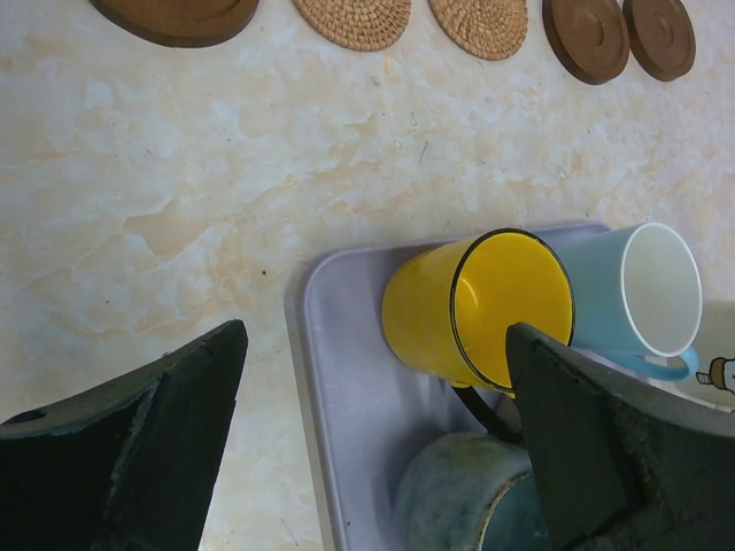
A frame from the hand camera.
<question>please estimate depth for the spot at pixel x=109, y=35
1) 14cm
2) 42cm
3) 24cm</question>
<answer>3) 24cm</answer>
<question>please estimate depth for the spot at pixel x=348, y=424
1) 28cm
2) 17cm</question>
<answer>1) 28cm</answer>
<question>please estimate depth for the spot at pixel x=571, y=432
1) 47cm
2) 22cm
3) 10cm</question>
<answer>3) 10cm</answer>
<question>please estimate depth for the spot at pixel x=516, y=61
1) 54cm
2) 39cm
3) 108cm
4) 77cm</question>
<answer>2) 39cm</answer>
